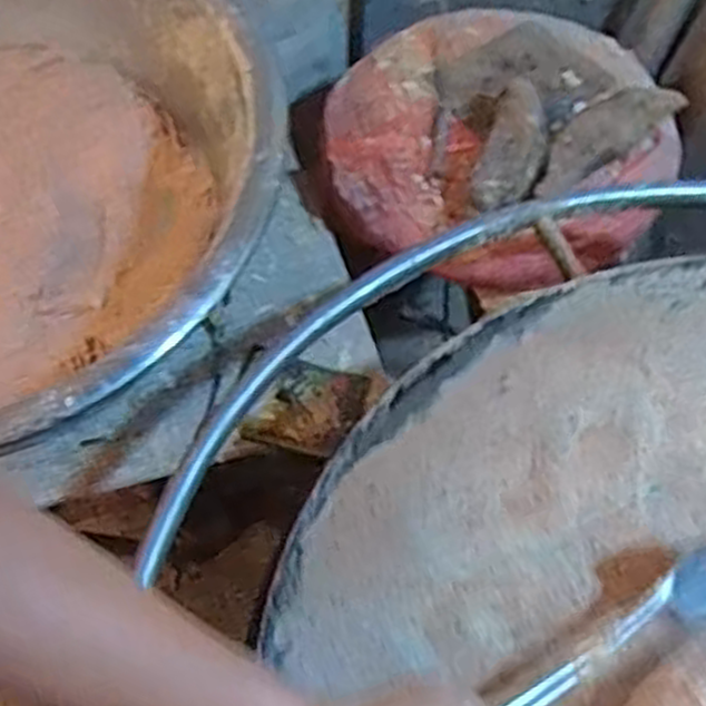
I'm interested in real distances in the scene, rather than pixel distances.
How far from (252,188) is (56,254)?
262 millimetres

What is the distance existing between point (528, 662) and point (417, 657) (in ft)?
0.200

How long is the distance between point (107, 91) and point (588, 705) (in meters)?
0.759

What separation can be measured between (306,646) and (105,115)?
64.5 centimetres

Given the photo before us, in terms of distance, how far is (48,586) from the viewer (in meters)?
0.330

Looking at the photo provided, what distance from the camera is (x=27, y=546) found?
0.332 metres

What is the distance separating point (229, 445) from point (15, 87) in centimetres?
47.3

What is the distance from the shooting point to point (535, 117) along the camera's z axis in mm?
827

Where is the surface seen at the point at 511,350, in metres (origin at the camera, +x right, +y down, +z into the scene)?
(0.102, 0.000, 0.611)

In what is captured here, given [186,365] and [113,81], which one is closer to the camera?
[186,365]

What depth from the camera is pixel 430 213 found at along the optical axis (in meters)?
0.866

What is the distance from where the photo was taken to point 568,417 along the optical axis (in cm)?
58.5

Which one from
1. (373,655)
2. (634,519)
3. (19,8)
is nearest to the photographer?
(373,655)

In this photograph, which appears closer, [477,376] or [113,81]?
[477,376]

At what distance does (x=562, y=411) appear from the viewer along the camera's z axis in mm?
587

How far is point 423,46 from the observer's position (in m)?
0.943

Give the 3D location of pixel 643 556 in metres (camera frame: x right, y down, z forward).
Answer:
(0.166, 0.120, 0.537)

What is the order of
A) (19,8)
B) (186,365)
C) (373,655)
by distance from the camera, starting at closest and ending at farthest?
(373,655) < (186,365) < (19,8)

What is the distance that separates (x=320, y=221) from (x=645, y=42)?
1.918 ft

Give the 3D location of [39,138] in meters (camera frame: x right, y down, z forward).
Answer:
(-0.328, -0.222, 0.913)

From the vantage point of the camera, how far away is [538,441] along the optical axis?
575mm

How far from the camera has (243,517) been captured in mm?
1315

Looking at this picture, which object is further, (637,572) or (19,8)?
(19,8)
